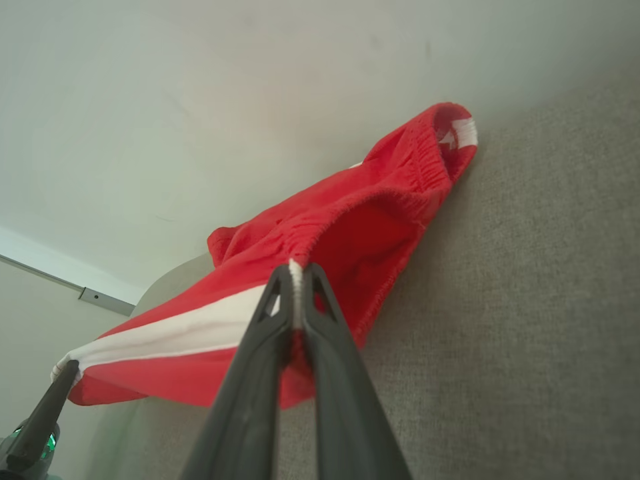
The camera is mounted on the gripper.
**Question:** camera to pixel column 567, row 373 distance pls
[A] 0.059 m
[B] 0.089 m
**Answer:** B

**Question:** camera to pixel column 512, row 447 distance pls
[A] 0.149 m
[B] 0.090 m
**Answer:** B

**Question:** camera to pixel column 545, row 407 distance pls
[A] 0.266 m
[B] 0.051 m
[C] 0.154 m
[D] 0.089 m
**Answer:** D

